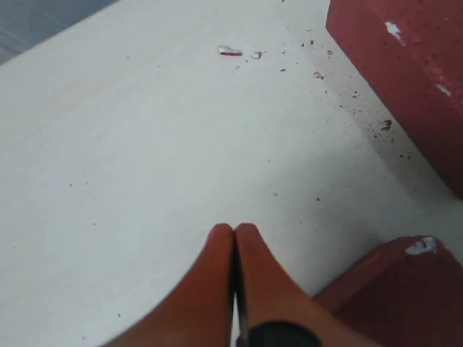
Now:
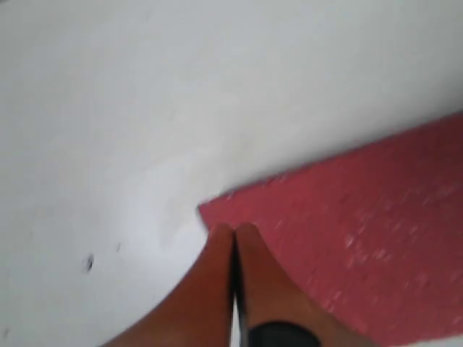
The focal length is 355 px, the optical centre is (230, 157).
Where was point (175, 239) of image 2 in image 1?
out of view
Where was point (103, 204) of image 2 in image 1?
out of view
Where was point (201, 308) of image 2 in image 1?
on the gripper
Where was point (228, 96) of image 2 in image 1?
out of view
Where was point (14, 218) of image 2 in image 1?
out of view
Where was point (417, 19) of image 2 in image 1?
hidden
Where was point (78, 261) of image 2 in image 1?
out of view
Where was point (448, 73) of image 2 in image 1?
hidden
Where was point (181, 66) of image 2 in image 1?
out of view
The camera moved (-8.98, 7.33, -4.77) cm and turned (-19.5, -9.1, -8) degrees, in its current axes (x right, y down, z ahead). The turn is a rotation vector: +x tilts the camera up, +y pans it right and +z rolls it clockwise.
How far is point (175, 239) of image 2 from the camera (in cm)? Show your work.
Same point in image 1: out of view, so can't triangulate
Estimated depth ≈ 28.9 cm
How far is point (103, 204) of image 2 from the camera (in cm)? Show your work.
Same point in image 1: out of view, so can't triangulate
Estimated depth ≈ 30.4 cm
